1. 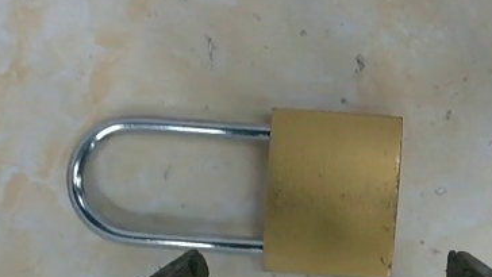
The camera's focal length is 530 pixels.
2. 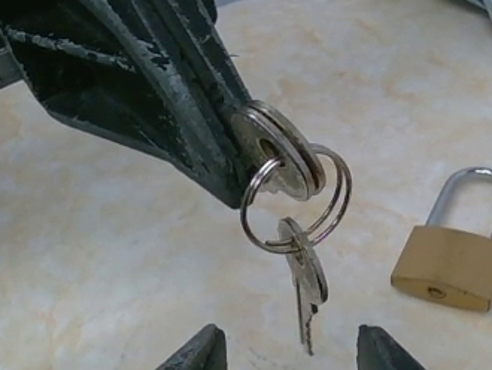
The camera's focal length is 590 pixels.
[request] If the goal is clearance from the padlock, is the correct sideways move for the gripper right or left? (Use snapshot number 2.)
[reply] Left.
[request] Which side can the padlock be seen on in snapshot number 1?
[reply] Right.
